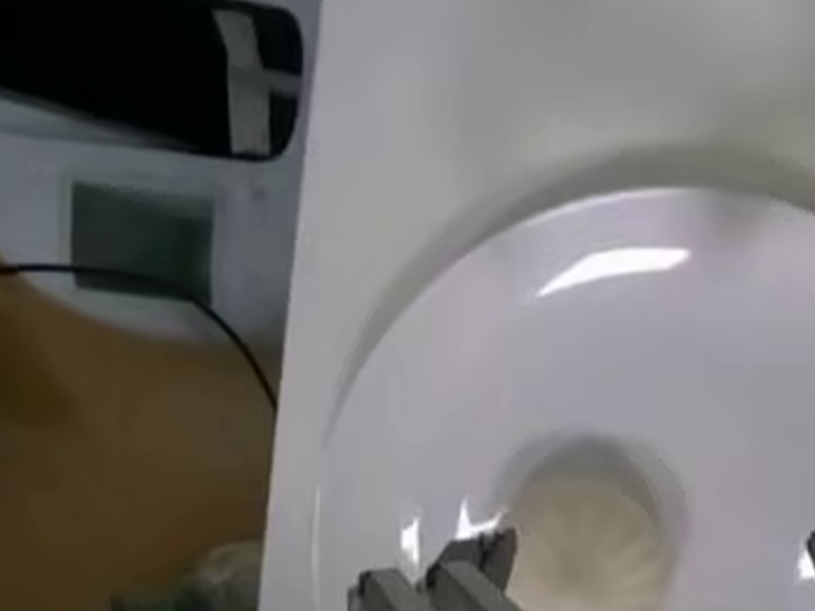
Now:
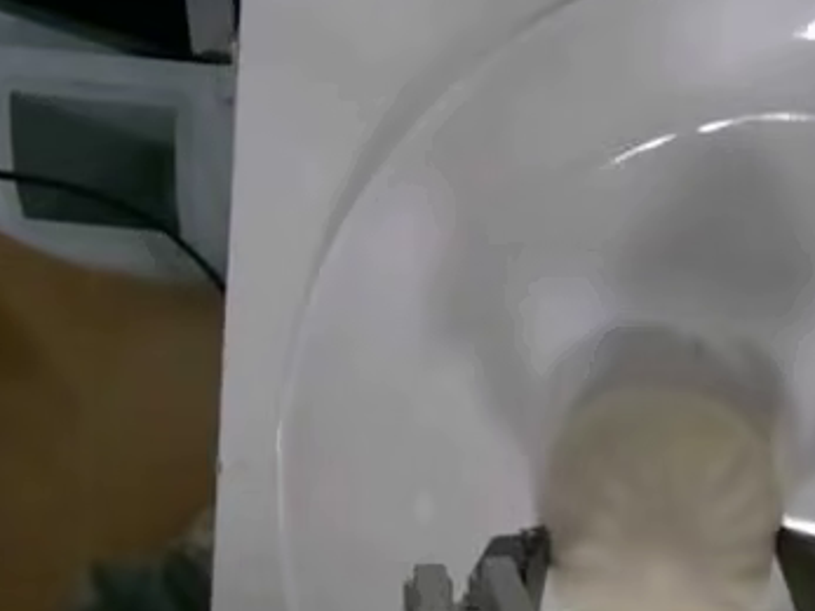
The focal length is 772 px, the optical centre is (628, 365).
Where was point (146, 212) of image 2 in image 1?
[181, 285]
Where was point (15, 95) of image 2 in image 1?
[77, 183]
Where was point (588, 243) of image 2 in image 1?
[538, 367]
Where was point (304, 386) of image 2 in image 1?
[335, 464]
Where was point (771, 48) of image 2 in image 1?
[665, 239]
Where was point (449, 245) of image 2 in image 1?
[441, 368]
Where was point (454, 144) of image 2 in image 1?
[446, 301]
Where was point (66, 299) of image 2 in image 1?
[98, 354]
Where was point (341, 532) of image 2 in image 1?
[356, 569]
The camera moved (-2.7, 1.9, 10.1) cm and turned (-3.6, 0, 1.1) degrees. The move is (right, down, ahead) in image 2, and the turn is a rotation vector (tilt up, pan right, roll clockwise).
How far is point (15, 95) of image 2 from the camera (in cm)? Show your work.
In image 1: (77, 183)
Lens distortion: too large to triangulate
Depth ≈ 75.4 cm
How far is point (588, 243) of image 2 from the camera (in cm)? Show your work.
In image 1: (538, 367)
Lens distortion: small
Without the rotation = (538, 367) rotated by (3.6, 0, -1.1) degrees = (537, 320)
Disparity in y = 320 - 243 = 77 px
Pixels from centre = 320 - 365 = -45 px
Depth = (focal length × move down - pixels from centre × move ahead) / disparity = (772 × 1.9 - (-45) × 10.1) / 77 = (1466.8 - (-454.5)) / 77 = 1921.3 / 77 = 25.0 cm
